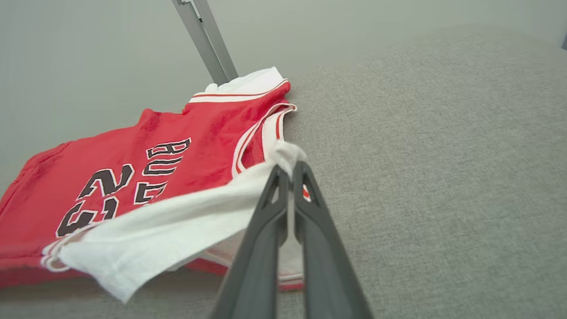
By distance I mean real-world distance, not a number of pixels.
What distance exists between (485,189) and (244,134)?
0.216m

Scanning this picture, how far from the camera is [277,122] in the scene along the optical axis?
0.269 meters

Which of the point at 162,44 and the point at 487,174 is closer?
the point at 487,174

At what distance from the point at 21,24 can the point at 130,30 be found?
0.282 metres

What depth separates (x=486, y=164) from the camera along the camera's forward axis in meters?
0.191

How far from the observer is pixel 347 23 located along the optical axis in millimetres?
608

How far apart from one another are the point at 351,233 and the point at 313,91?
0.204m

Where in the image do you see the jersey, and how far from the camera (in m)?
(122, 171), 0.301 m

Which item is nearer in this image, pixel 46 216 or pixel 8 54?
pixel 46 216

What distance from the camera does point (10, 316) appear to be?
0.214 meters

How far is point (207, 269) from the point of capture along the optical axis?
0.190 m

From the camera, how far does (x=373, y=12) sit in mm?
591

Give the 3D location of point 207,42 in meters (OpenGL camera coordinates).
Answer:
(-0.195, 0.302, -0.642)

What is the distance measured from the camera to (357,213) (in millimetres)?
192

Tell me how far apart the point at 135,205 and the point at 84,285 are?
77 millimetres

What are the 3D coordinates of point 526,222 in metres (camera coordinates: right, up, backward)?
(0.151, -0.039, -0.155)

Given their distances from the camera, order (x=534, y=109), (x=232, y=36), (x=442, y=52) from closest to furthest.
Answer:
(x=534, y=109), (x=442, y=52), (x=232, y=36)

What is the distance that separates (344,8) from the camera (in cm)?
58.5

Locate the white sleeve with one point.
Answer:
(169,233)
